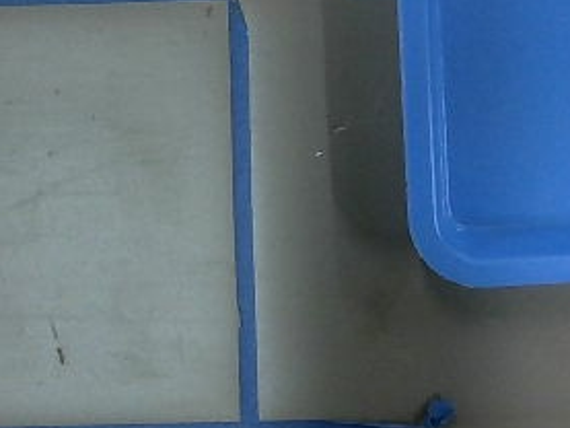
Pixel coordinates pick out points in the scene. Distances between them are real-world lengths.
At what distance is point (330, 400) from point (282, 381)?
28mm

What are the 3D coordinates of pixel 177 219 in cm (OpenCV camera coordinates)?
(-5.7, 0.3, 51.2)

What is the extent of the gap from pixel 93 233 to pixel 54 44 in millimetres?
103

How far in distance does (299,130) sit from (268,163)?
2.4 cm

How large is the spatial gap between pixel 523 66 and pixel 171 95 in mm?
185

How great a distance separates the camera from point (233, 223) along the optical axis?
51.2 centimetres

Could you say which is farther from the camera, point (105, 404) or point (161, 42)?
point (105, 404)

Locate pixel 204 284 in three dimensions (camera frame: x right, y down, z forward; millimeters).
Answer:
(-44, 38, 519)

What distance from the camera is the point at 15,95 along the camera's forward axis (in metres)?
0.50

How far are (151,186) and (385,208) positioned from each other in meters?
0.13

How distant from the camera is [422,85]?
1.531ft

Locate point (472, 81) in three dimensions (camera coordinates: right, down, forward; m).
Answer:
(0.098, -0.069, 0.497)

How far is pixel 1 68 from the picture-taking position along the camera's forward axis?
496 mm

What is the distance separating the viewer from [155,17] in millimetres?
491

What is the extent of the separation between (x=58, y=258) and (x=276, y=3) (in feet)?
0.59

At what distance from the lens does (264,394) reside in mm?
531

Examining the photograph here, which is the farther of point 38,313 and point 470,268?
point 38,313

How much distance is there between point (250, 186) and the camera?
0.51 m

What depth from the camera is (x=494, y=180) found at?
0.51m

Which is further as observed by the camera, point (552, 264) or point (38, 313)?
point (38, 313)

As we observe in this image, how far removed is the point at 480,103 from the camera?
0.50m
